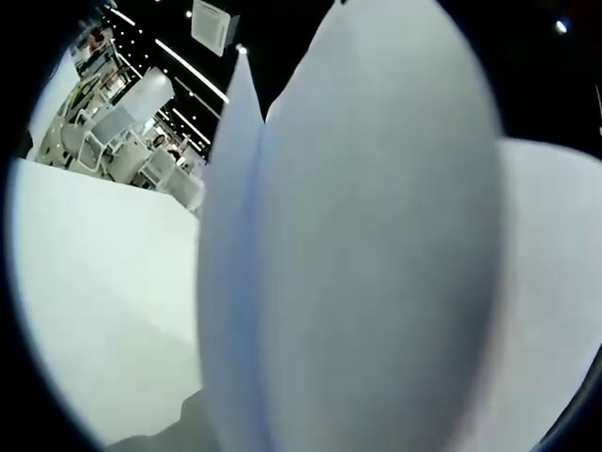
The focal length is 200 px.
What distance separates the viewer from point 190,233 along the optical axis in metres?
0.477

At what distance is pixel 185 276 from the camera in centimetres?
23.4

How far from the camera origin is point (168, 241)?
28.7 centimetres

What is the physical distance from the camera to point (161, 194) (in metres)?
0.559

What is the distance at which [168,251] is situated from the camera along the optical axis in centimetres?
25.1

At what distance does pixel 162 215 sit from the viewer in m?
0.378

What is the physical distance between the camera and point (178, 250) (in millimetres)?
295

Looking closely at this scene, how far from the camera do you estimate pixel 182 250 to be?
310 millimetres
